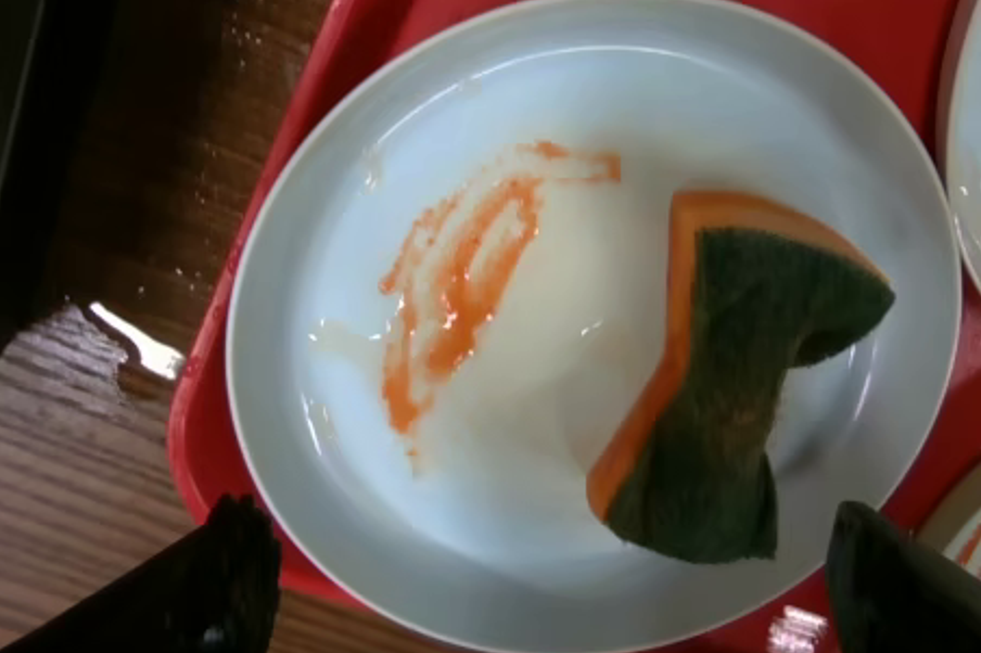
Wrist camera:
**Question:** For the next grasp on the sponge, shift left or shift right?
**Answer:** My answer: right.

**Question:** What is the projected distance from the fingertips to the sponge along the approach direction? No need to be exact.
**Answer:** It's 3 inches.

